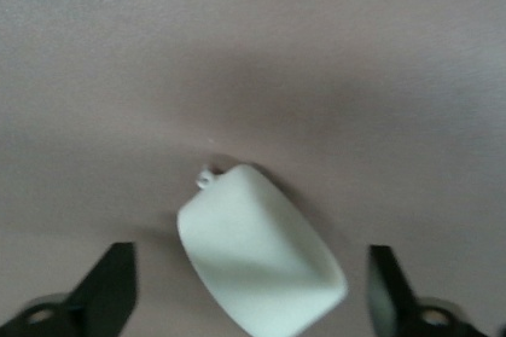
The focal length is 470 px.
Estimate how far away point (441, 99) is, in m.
0.183
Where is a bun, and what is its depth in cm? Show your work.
Pixel: (262, 255)
Endpoints: (199, 182), (312, 324)
Apparent span = sqrt((312 - 199)**2 + (324 - 182)**2) = 181 px
Real span ~ 6.5 cm
Depth = focal length * real span / apparent span = 470 * 6.5 / 181 = 16.9 cm
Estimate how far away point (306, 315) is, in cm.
16.0
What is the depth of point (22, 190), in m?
0.176
